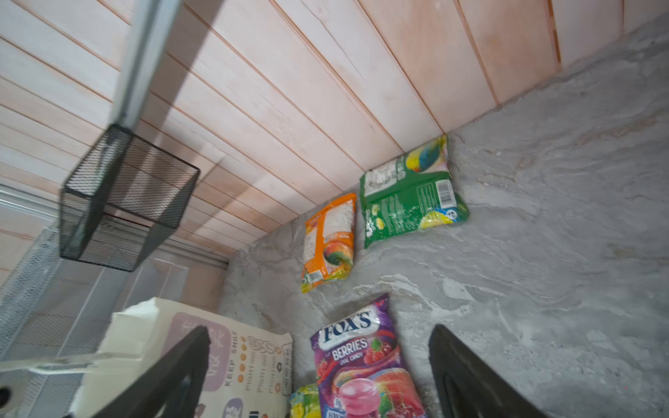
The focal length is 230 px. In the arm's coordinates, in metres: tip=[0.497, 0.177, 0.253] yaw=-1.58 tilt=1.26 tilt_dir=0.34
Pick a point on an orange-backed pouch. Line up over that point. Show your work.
Orange-backed pouch: pixel (328, 238)
Spot straight below the gripper: (501, 374)
Gap right in the picture ≈ -0.189 m
Gap up in the picture ≈ 0.199 m
Picture right, in the arm's axes = (cos(yaw), sin(yaw)) = (cos(-1.58), sin(-1.58)) = (-0.009, -1.000)
Picture up, in the arm's axes = (-sin(yaw), cos(yaw)) = (1.000, -0.009)
Move = gap right * picture right + gap up * picture up = -0.189 * (-0.009, -1.000) + 0.199 * (1.000, -0.009) = (0.201, 0.187) m
Goal = tip + move = (0.497, 0.177) + (0.201, 0.187) = (0.698, 0.364) m
Distance to move = sqrt(0.201^2 + 0.187^2) = 0.275 m
Already lined up (within 0.02 m)? 0.275 >= 0.02, so no
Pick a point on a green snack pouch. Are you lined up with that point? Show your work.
Green snack pouch: pixel (409, 199)
Spot straight below the gripper: (501, 374)
Gap right in the picture ≈ -0.030 m
Gap up in the picture ≈ 0.201 m
Picture right, in the arm's axes = (cos(yaw), sin(yaw)) = (cos(-1.58), sin(-1.58)) = (-0.009, -1.000)
Picture up, in the arm's axes = (-sin(yaw), cos(yaw)) = (1.000, -0.009)
Move = gap right * picture right + gap up * picture up = -0.030 * (-0.009, -1.000) + 0.201 * (1.000, -0.009) = (0.201, 0.028) m
Goal = tip + move = (0.497, 0.177) + (0.201, 0.028) = (0.698, 0.205) m
Distance to move = sqrt(0.201^2 + 0.028^2) = 0.203 m
Lined up (within 0.02 m)? 0.203 >= 0.02, so no
